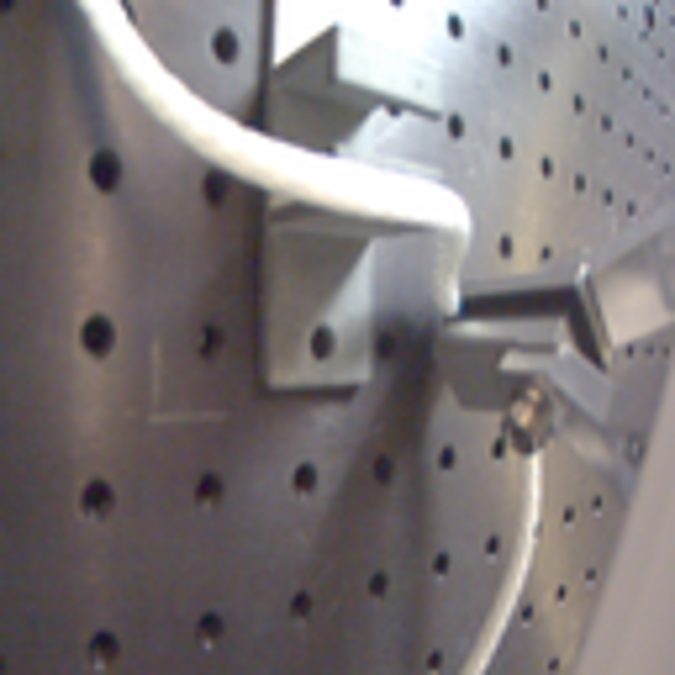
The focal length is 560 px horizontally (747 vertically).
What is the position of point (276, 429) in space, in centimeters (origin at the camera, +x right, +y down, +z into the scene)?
(-1.5, 1.5, 12.6)

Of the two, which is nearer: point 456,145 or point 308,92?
point 308,92

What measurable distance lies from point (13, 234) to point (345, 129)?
0.255 ft

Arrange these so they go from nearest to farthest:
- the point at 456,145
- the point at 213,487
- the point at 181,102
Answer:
the point at 181,102
the point at 213,487
the point at 456,145

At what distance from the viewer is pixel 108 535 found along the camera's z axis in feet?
0.338

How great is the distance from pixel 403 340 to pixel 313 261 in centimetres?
3.5

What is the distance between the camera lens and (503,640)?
18.4cm

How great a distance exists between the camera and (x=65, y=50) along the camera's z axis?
0.094 m

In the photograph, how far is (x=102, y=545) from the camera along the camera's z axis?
102mm

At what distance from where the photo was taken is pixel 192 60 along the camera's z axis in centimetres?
11.1

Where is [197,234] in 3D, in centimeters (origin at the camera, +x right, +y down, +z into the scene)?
(-3.0, -1.7, 11.3)

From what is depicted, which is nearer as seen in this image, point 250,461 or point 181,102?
point 181,102

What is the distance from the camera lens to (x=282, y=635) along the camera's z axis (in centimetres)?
12.8

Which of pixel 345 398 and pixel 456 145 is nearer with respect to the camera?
pixel 345 398

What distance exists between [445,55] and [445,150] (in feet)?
0.074

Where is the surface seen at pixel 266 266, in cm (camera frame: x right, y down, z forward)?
(-1.7, -1.2, 12.1)

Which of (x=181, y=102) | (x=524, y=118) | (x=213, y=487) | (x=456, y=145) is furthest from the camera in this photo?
(x=524, y=118)

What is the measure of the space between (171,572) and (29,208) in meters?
0.063

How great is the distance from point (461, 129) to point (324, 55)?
72 mm

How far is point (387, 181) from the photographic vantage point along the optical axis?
107 mm

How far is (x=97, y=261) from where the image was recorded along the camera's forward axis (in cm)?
10.1

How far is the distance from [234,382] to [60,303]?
40 mm

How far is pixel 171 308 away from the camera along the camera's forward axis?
0.362 ft
